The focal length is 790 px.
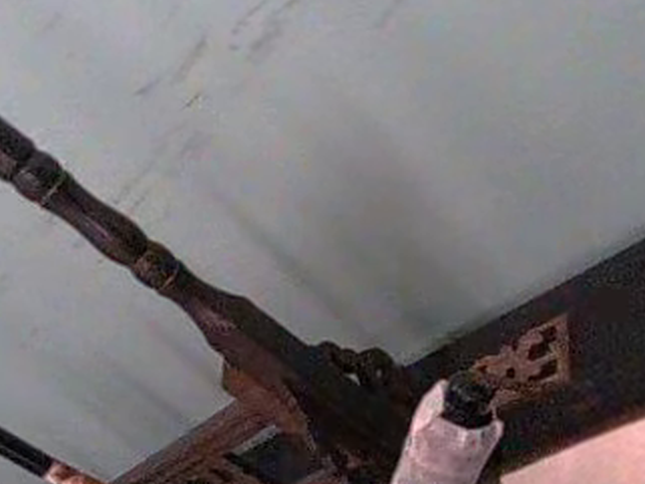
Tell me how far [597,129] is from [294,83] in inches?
4.66

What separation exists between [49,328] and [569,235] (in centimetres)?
27.8

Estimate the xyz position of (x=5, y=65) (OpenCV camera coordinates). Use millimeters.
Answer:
(-130, -72, 327)

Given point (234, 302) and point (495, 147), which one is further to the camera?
point (495, 147)

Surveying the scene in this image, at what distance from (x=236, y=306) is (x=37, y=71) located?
0.153m

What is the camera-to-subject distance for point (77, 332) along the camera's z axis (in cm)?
43.3

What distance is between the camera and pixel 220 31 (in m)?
0.306

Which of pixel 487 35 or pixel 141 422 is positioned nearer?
pixel 487 35

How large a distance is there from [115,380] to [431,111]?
0.253 metres

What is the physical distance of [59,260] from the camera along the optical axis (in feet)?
1.305

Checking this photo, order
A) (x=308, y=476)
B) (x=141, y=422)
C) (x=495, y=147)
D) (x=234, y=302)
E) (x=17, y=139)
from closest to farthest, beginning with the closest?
1. (x=17, y=139)
2. (x=234, y=302)
3. (x=308, y=476)
4. (x=495, y=147)
5. (x=141, y=422)

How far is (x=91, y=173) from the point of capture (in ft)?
1.178

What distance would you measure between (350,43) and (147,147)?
0.332 ft

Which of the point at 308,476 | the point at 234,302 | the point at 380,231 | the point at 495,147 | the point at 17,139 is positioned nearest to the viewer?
the point at 17,139

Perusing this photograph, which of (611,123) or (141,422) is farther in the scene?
(141,422)

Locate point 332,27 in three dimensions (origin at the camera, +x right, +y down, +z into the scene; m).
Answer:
(0.003, -0.078, 0.299)

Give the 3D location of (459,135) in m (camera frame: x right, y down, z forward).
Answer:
(0.054, -0.042, 0.322)

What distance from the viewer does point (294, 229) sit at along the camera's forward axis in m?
0.365

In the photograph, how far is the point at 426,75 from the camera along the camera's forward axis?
1.008ft

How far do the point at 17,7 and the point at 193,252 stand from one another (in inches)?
5.18

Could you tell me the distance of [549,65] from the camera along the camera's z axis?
0.299m

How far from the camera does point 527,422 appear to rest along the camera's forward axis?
31.2cm

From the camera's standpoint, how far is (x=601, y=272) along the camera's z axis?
0.339 metres
